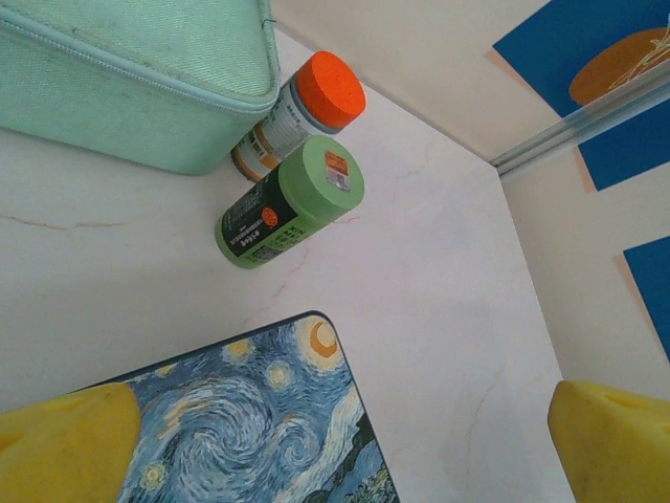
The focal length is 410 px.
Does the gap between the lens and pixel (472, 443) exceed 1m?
No
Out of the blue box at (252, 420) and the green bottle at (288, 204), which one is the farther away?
The green bottle
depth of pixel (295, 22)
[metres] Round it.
~0.50m
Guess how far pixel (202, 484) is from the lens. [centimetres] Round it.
~16cm
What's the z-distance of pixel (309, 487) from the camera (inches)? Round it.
~8in
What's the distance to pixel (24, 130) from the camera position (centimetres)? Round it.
~23cm
